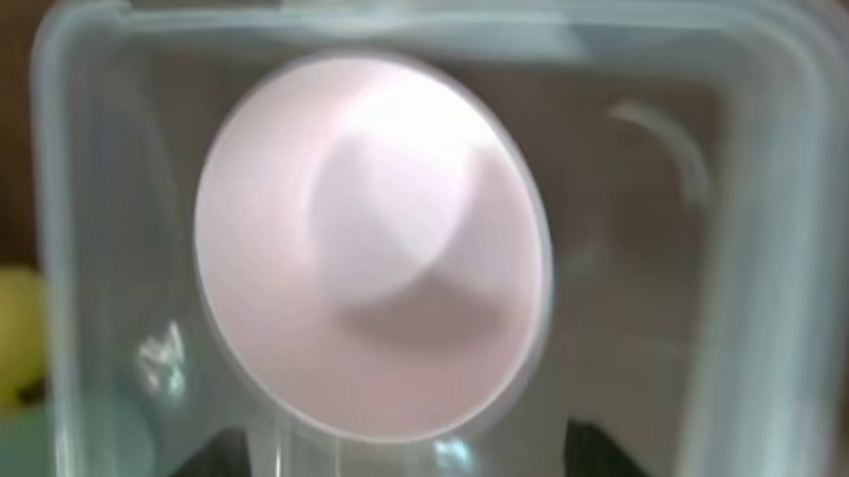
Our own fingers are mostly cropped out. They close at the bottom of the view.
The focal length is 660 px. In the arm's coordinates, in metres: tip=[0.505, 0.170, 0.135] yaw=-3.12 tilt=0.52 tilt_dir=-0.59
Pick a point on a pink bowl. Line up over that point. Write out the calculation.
Pink bowl: at (372, 243)
Going straight down, the gripper lands at: (572, 272)
Error right in the picture: about -0.073 m
Error up in the picture: about 0.005 m
Picture right, in the arm's axes = (cos(yaw), sin(yaw)) = (cos(-3.12), sin(-3.12)) = (-1.000, -0.022)
Picture up, in the arm's axes = (-sin(yaw), cos(yaw)) = (0.022, -1.000)
Move = error right * picture right + error up * picture up = -0.073 * (-1.000, -0.022) + 0.005 * (0.022, -1.000) = (0.073, -0.003) m
New position = tip + move = (0.505, 0.170) + (0.073, -0.003) = (0.578, 0.167) m
Length of the move = sqrt(0.073^2 + (-0.003)^2) = 0.073 m
Lined up to begin with (within 0.02 m)? 0.073 >= 0.02, so no
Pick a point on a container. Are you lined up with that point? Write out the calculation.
Container: at (670, 79)
Going straight down, the gripper lands at: (572, 272)
Error right in the picture: about 0.027 m
Error up in the picture: about 0.062 m
Picture right, in the arm's axes = (cos(yaw), sin(yaw)) = (cos(-3.12), sin(-3.12)) = (-1.000, -0.022)
Picture up, in the arm's axes = (-sin(yaw), cos(yaw)) = (0.022, -1.000)
Move = error right * picture right + error up * picture up = 0.027 * (-1.000, -0.022) + 0.062 * (0.022, -1.000) = (-0.026, -0.063) m
New position = tip + move = (0.505, 0.170) + (-0.026, -0.063) = (0.479, 0.107) m
Length of the move = sqrt((-0.026)^2 + (-0.063)^2) = 0.068 m
Lined up (within 0.02 m)? 0.068 >= 0.02, so no
